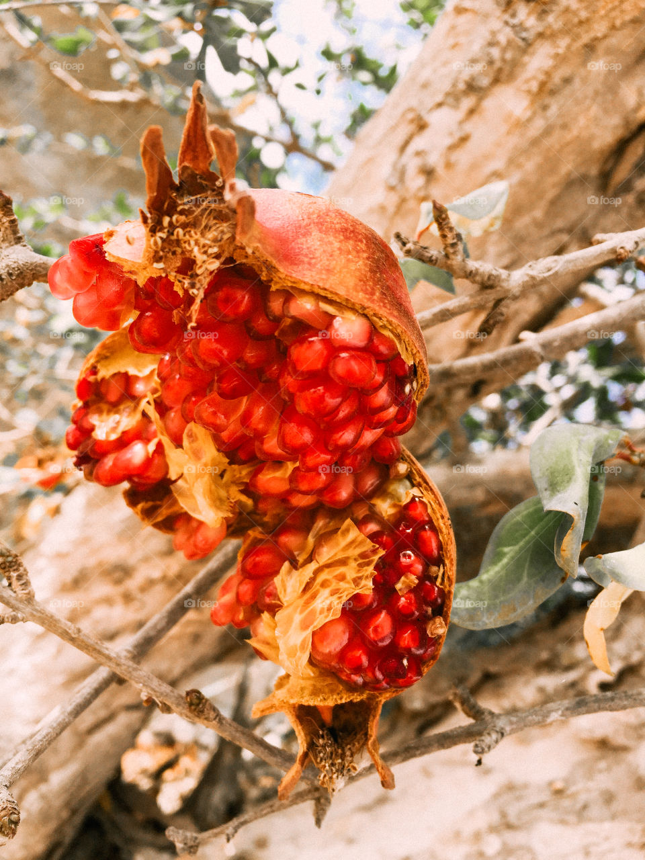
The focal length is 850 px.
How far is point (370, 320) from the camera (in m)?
0.173
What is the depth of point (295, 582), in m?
0.197
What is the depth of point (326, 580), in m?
0.193
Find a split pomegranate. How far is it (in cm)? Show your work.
Location: (272, 426)
Edges: (158, 132), (390, 782)
Apparent size = sqrt((390 - 158)^2 + (782 - 132)^2) = 690 px
Physical size ≈ 15.5 cm
Depth = focal length * physical size / apparent size = 850 * 15.5 / 690 = 19.1 cm
